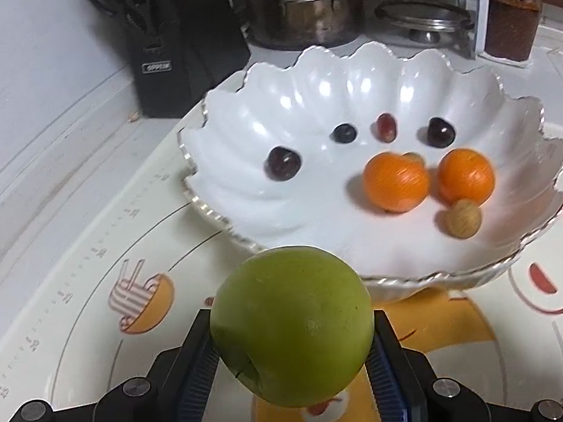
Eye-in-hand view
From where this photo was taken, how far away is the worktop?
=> 370 millimeters.
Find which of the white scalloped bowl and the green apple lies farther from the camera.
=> The white scalloped bowl.
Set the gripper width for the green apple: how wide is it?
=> 45 millimeters.
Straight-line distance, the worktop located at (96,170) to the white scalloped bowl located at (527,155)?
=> 427 millimeters.
